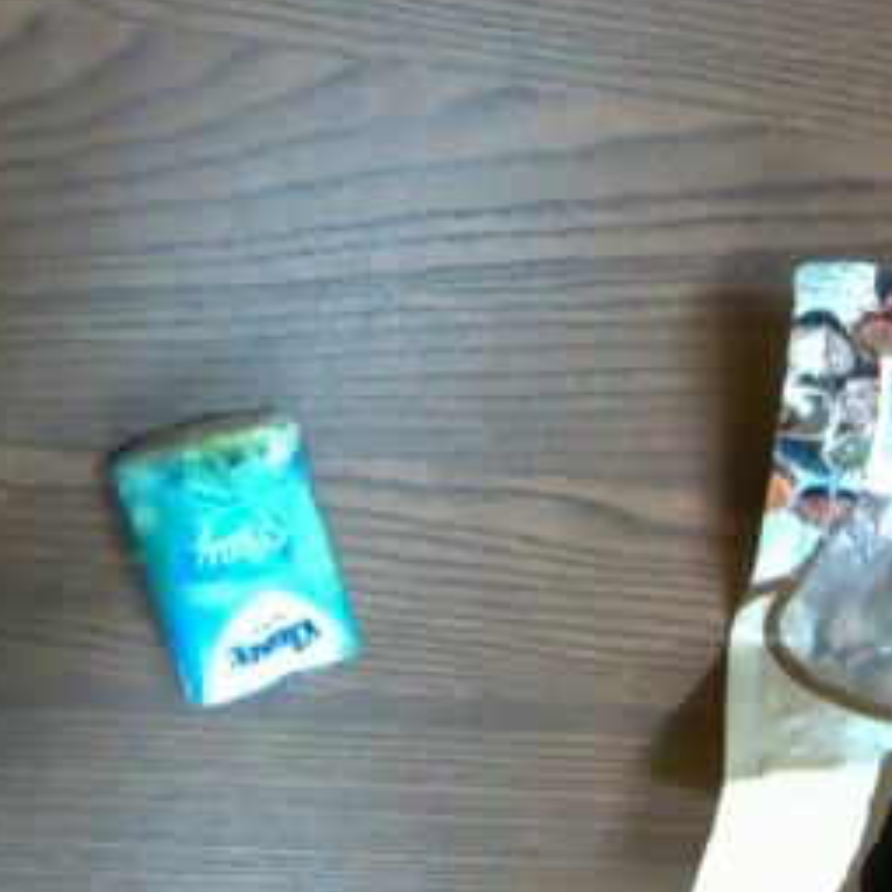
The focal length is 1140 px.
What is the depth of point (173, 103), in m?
0.326
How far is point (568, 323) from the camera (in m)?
0.354
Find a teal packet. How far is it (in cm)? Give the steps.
Location: (218, 494)
Opposite edges: (196, 420), (277, 681)
Size in the image = √((277 − 196)² + (681 − 420)²) = 273 px
Physical size ≈ 7.7 cm
Depth = focal length × physical size ÷ size in the image = 1140 × 7.7 ÷ 273 = 32.2 cm
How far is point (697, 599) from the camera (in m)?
0.372
